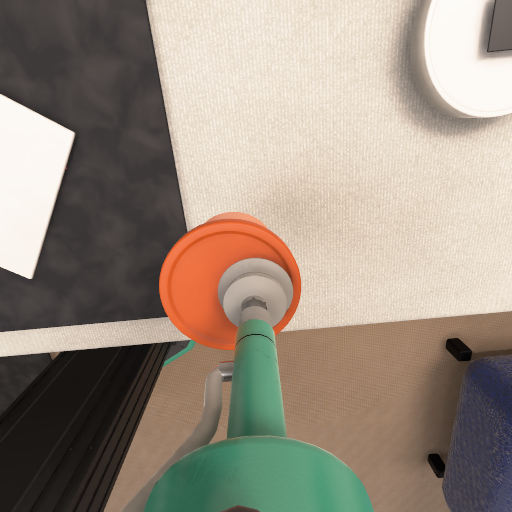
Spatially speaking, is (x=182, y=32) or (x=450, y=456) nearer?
(x=182, y=32)

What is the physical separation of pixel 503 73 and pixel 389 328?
1.182m

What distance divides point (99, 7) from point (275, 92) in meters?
0.208

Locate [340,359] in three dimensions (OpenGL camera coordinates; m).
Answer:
(0.401, -0.491, -1.370)

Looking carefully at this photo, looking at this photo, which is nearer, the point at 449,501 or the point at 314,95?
the point at 314,95

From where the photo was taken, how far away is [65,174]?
369 millimetres

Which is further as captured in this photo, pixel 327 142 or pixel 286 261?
pixel 327 142

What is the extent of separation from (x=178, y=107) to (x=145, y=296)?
263 mm

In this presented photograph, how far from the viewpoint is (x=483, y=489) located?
3.685 ft

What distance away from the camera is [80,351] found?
838 mm

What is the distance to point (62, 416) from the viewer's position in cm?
62.4

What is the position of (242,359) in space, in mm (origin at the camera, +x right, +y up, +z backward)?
(-5, -38, -107)

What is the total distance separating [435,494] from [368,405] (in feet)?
2.826

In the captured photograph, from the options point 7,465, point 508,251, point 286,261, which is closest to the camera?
point 286,261

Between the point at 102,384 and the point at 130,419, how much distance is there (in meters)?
0.110

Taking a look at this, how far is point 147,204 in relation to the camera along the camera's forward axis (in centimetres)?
38.4

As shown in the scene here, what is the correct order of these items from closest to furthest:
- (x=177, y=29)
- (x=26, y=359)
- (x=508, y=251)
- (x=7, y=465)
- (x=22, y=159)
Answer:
(x=177, y=29) → (x=22, y=159) → (x=508, y=251) → (x=7, y=465) → (x=26, y=359)

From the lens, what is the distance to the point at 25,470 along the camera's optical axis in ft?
1.702

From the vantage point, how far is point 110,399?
657 mm

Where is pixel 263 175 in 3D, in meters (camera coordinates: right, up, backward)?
(0.010, 0.106, -0.379)

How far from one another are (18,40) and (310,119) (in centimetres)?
33.9

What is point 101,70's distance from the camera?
33.1 centimetres

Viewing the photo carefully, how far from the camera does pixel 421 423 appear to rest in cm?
152.1
